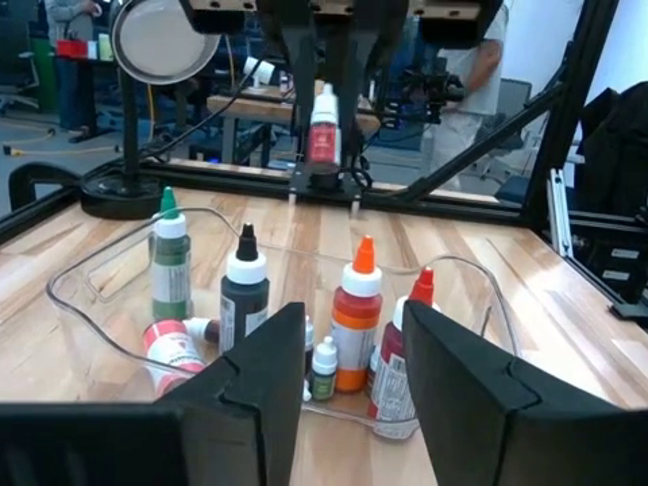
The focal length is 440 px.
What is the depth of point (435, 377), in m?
0.084
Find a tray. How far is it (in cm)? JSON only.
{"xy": [100, 294], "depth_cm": 42.3}
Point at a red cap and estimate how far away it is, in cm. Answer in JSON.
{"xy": [424, 285], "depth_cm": 26.7}
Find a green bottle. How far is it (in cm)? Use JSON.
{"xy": [172, 242], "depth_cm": 36.2}
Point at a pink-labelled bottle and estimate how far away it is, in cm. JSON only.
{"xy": [390, 405], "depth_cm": 29.5}
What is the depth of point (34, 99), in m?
4.272
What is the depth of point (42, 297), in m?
0.407
